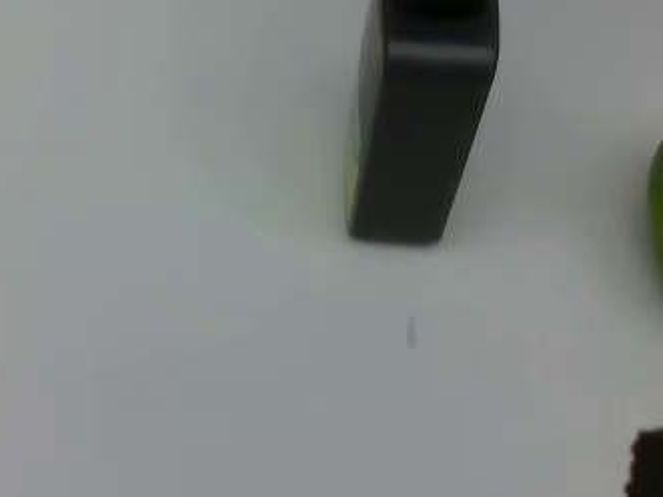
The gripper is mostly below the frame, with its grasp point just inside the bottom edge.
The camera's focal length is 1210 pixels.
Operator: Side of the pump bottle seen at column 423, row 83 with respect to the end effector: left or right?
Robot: right
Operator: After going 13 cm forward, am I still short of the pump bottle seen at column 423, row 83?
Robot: yes
